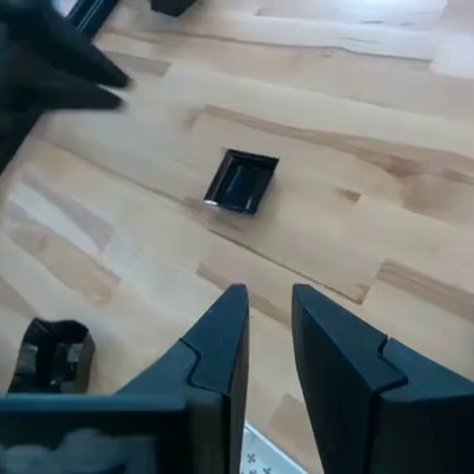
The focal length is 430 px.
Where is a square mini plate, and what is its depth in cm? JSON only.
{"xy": [246, 169], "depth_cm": 43.0}
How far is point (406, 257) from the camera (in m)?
0.335
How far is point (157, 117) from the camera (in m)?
0.535
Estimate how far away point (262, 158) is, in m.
0.416
